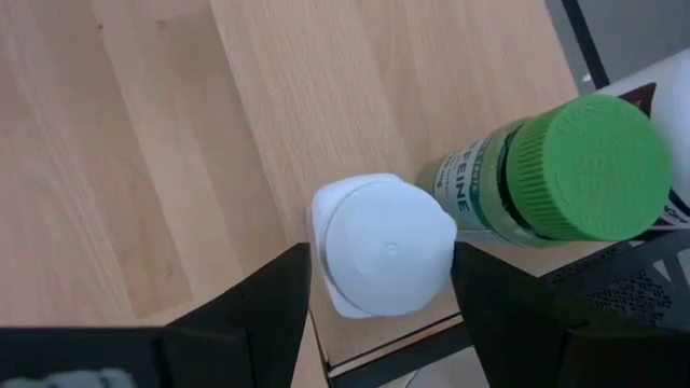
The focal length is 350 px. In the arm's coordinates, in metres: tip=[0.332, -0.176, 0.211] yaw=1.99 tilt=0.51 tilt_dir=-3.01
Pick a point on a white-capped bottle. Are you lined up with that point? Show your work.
White-capped bottle: pixel (383, 248)
Where the gripper would land: (380, 255)
Offset right in the picture ≈ -0.002 m
Offset up in the picture ≈ 0.003 m
Picture right, in the arm's axes = (cos(yaw), sin(yaw)) = (cos(1.99), sin(1.99)) = (-0.407, 0.913)
Picture up, in the arm's axes = (-sin(yaw), cos(yaw)) = (-0.913, -0.407)
Move = offset right × picture right + offset up × picture up = -0.002 × (-0.407, 0.913) + 0.003 × (-0.913, -0.407) = (-0.002, -0.003) m
Target = tip + move = (0.332, -0.176) + (-0.002, -0.003) = (0.330, -0.179) m
Length of the move = √((-0.002)² + (-0.003)²) = 0.004 m
Lined up (within 0.02 m)? 0.004 < 0.02, so yes
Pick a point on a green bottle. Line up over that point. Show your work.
Green bottle: pixel (550, 171)
Where the gripper would land: (380, 255)
Offset right in the picture ≈ 0.047 m
Offset up in the picture ≈ 0.025 m
Picture right, in the arm's axes = (cos(yaw), sin(yaw)) = (cos(1.99), sin(1.99)) = (-0.407, 0.913)
Picture up, in the arm's axes = (-sin(yaw), cos(yaw)) = (-0.913, -0.407)
Move = offset right × picture right + offset up × picture up = 0.047 × (-0.407, 0.913) + 0.025 × (-0.913, -0.407) = (-0.042, 0.033) m
Target = tip + move = (0.332, -0.176) + (-0.042, 0.033) = (0.290, -0.143) m
Length of the move = √((-0.042)² + 0.033²) = 0.053 m
Already lined up (within 0.02 m)? 0.053 ≥ 0.02, so no
